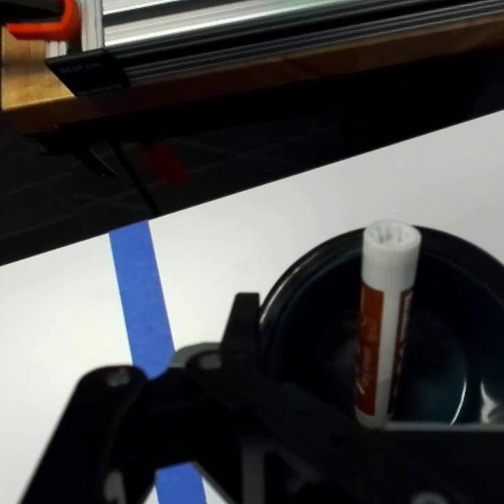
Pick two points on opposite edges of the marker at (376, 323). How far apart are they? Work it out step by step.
True size ≈ 1.7 cm
Edges: (359, 322), (406, 327)
Size in the image = √((406 − 359)² + (327 − 322)²) = 47 px
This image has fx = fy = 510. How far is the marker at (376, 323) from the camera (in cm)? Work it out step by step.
Distance from the camera = focal length × true size ÷ size in the image = 510 × 1.7 ÷ 47 = 18.4 cm
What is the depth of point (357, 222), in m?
0.28
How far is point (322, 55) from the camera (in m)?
0.33
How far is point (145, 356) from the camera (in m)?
0.28
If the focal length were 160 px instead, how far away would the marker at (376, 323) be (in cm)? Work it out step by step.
Distance from the camera = focal length × true size ÷ size in the image = 160 × 1.7 ÷ 47 = 5.8 cm
